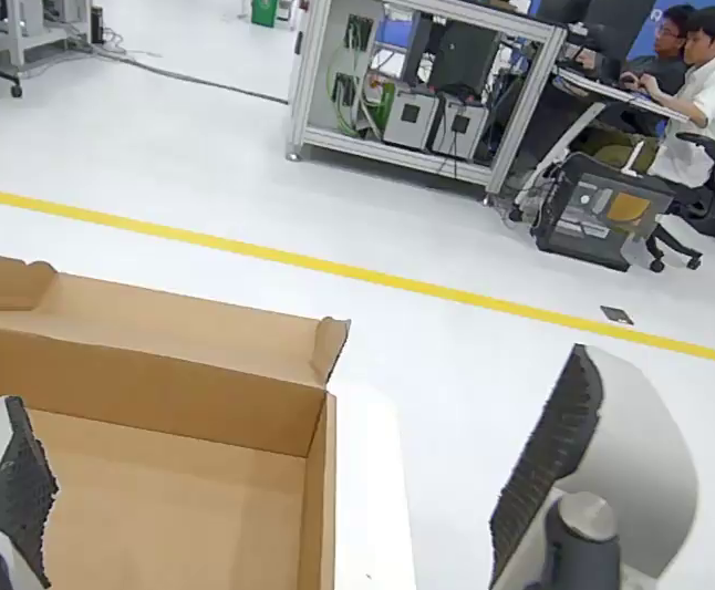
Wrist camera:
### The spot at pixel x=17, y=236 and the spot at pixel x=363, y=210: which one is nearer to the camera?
the spot at pixel x=17, y=236

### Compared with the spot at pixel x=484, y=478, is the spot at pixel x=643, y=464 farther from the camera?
no

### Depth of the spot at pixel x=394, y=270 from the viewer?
7.6 feet

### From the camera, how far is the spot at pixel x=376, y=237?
8.3 feet

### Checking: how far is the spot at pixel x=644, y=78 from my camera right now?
9.5 feet

